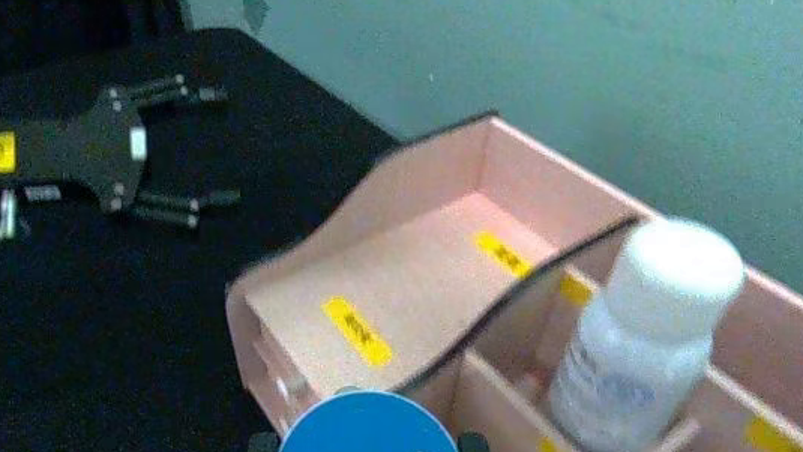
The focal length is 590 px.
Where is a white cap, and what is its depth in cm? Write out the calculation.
Location: (676, 280)
Endpoints: (638, 332), (707, 228)
Span in the image = sqrt((707 - 638)**2 + (332 - 228)**2) = 125 px
True span ~ 4.1 cm
Depth = focal length * true span / span in the image = 590 * 4.1 / 125 = 19.4 cm
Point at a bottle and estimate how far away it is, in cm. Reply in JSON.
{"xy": [635, 359], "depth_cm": 19.7}
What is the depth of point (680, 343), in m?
0.19
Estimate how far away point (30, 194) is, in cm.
33.2
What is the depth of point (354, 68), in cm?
62.7
